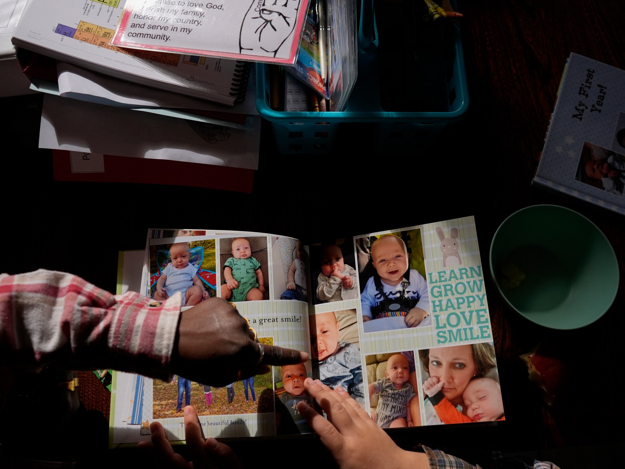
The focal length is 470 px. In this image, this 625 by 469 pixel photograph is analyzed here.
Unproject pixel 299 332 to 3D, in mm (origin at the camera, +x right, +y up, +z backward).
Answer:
(-17, -137, -654)

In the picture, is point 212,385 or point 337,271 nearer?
point 212,385

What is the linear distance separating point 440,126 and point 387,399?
1.26 ft

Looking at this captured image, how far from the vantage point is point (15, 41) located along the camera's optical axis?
1.98 feet

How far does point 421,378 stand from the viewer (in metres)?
0.64

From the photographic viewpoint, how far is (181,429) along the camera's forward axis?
25.2 inches

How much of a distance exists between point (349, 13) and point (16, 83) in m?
0.47

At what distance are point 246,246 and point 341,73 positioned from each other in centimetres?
27

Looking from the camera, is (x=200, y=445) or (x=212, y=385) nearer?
(x=212, y=385)

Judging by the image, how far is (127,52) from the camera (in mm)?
624

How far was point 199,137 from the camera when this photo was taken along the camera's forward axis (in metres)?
0.70

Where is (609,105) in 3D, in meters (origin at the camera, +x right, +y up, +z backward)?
(0.48, 0.21, -0.74)

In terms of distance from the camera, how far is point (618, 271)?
0.64 metres

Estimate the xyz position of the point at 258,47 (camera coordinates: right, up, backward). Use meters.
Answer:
(-0.06, 0.23, -0.57)

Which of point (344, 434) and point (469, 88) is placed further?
point (469, 88)

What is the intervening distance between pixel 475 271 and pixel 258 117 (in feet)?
1.27

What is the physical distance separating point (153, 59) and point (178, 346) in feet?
1.30

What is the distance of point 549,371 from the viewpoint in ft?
2.05

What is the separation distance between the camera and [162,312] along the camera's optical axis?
16.8 inches

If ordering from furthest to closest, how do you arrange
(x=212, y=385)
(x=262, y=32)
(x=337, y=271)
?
(x=337, y=271)
(x=262, y=32)
(x=212, y=385)

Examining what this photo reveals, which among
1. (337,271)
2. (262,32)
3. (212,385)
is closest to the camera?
(212,385)

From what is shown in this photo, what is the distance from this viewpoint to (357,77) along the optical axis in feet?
1.93

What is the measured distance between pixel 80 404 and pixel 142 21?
51 cm
